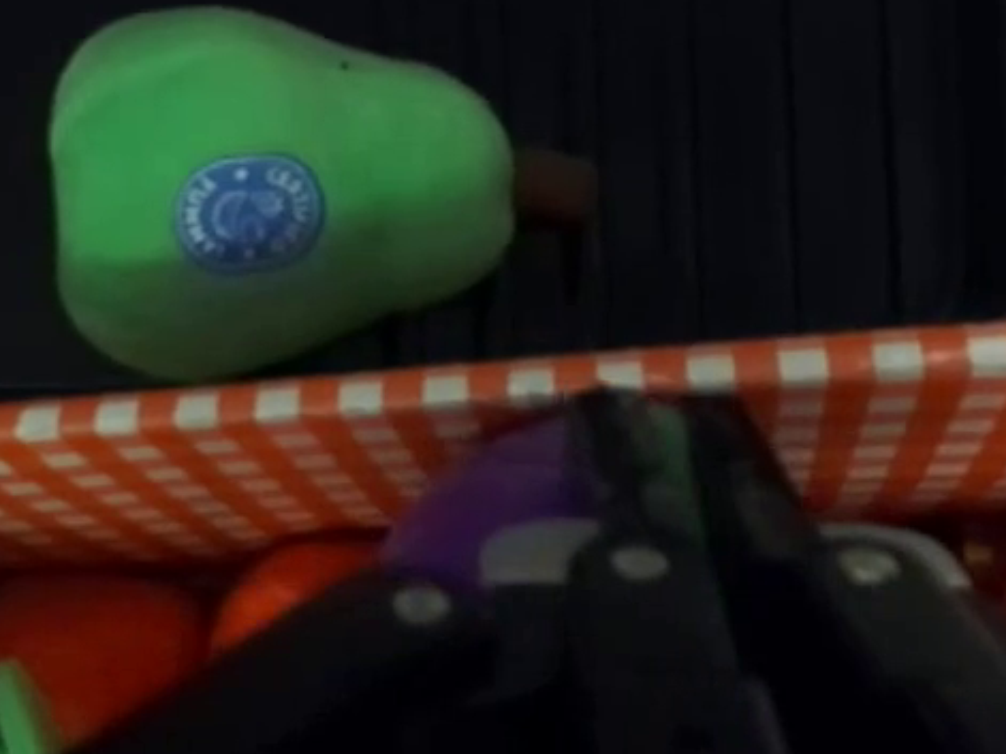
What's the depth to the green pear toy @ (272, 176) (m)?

About 0.241 m.

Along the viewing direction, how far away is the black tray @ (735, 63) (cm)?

About 29.1 cm.

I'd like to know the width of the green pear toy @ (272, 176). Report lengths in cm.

About 4.9 cm, judging by the image.

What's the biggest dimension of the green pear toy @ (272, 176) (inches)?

Best guess, 3.7 in.

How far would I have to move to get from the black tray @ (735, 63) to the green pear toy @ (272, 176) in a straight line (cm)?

About 10.0 cm.

